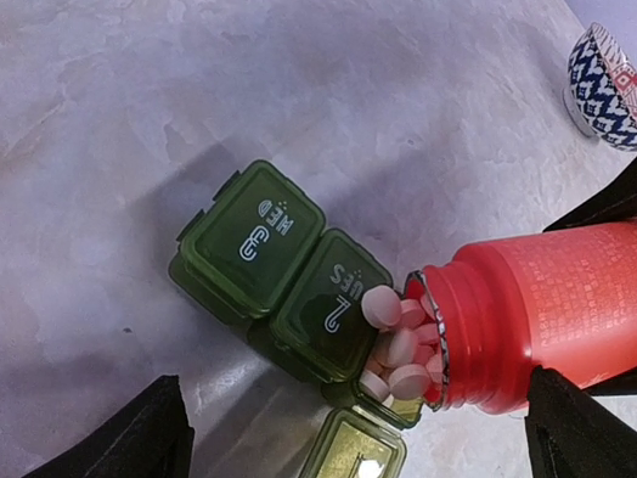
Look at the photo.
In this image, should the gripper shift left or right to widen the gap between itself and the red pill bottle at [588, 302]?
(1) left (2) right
(1) left
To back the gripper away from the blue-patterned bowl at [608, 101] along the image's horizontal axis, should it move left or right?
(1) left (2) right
(1) left
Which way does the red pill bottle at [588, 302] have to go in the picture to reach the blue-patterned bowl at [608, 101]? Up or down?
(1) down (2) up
(2) up
